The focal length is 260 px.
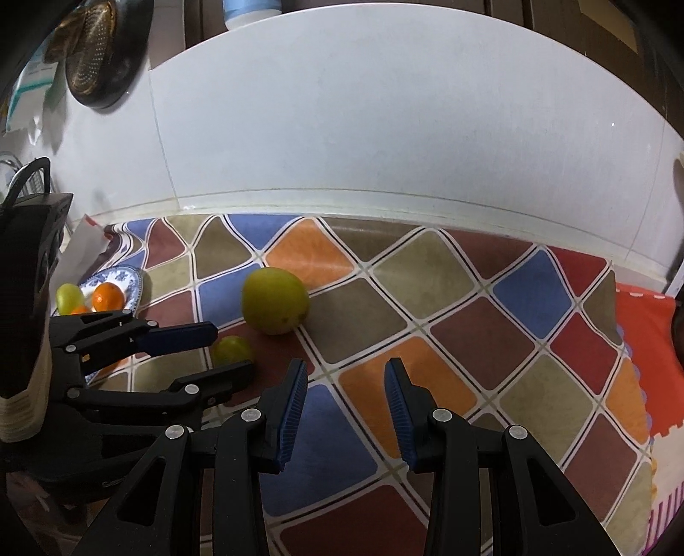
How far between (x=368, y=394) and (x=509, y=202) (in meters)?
0.211

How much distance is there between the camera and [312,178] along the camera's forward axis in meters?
0.237

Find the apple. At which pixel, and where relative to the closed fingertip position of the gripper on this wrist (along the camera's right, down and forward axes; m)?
(274, 299), offset (-0.047, -0.033, 0.037)

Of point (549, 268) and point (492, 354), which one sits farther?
point (549, 268)

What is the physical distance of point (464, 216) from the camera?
0.222 m

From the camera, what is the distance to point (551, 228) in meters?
0.201

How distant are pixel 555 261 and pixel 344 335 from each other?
206 millimetres

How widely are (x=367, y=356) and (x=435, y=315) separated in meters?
0.065

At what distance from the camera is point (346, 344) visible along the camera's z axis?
0.604ft

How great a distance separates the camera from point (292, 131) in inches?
8.13

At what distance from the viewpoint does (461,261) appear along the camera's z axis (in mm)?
209

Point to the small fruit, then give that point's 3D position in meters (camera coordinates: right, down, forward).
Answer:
[231, 348], at (-0.073, 0.035, 0.156)

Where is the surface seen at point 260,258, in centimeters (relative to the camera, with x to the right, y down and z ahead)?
(-8.7, -3.7, 25.9)

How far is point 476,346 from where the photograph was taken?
17.5cm

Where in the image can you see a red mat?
(642,334)

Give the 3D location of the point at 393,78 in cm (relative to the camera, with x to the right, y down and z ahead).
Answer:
(3.8, -17.4, 15.6)

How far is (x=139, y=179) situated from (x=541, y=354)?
51.3cm

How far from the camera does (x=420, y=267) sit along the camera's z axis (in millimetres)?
218

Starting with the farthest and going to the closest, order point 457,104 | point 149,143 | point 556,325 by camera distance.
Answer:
point 149,143, point 556,325, point 457,104
